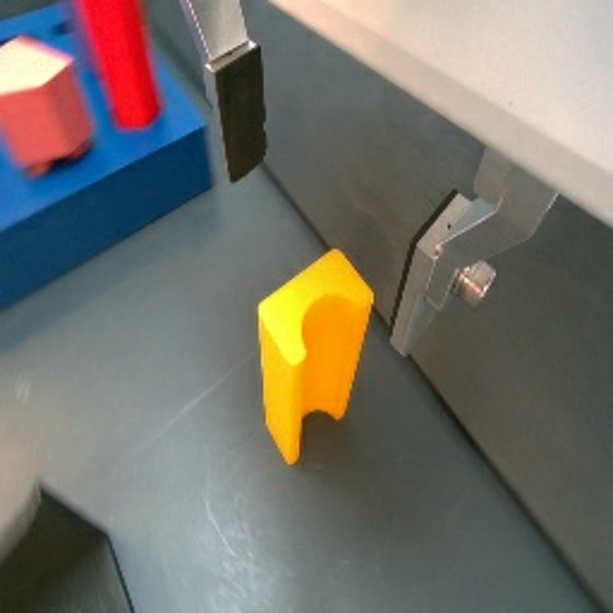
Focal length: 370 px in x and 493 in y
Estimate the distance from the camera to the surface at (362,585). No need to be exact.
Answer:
21 cm
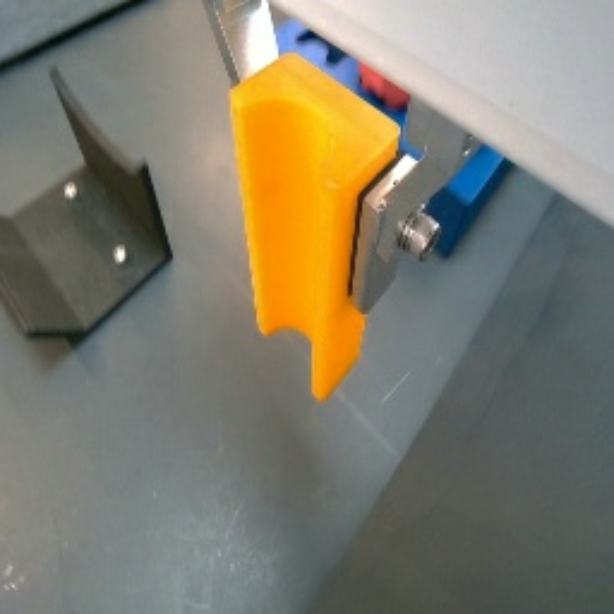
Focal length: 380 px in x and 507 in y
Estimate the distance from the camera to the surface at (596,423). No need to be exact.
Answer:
18 cm
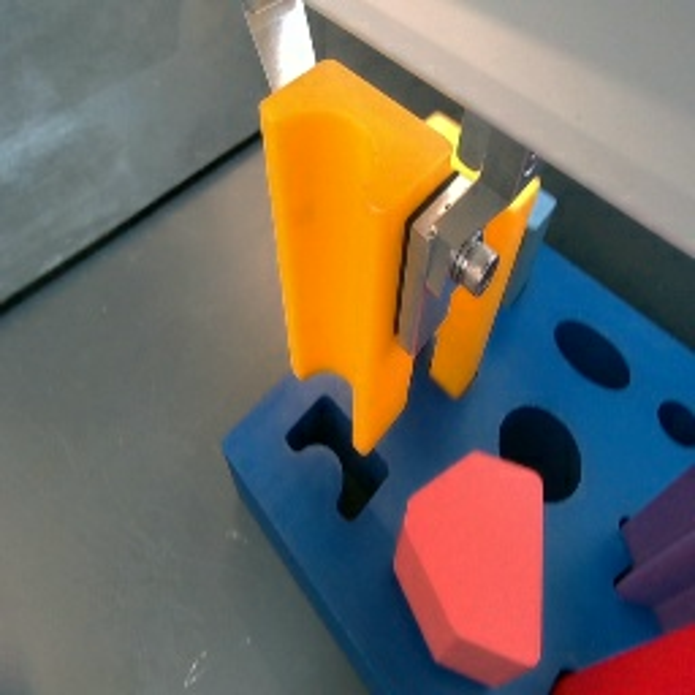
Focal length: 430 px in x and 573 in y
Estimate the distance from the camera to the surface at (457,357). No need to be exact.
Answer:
22 cm
